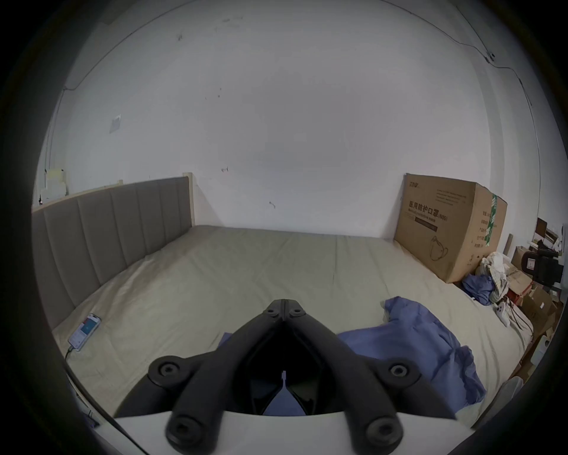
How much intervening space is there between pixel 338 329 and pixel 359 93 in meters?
1.301

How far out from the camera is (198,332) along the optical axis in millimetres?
332

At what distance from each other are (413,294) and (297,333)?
675 millimetres

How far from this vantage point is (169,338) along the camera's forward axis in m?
0.290

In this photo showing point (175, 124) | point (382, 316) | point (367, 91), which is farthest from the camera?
point (175, 124)

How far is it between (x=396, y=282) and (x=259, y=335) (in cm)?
71.9

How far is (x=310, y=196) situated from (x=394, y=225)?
2.263ft

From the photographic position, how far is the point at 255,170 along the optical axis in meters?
1.029

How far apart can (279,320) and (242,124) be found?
1.149m

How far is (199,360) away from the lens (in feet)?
0.161

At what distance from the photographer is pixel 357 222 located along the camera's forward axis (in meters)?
1.098

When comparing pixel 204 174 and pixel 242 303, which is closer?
pixel 242 303

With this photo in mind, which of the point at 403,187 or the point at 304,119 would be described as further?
the point at 403,187

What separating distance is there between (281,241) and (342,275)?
40.3 cm

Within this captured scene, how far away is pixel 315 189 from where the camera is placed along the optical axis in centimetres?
104.8

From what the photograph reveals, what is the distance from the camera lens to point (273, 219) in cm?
112.3

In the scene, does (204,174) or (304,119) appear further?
(204,174)

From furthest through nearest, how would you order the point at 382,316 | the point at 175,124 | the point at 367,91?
the point at 175,124
the point at 367,91
the point at 382,316

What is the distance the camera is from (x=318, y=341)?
0.208 ft

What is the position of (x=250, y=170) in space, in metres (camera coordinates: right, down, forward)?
(-0.217, -0.372, 1.029)

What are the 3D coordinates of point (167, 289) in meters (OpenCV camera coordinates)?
(-0.396, 0.209, 0.457)

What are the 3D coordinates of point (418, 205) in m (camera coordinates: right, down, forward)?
(0.844, -0.142, 0.835)

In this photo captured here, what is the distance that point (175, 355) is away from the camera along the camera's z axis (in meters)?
0.252
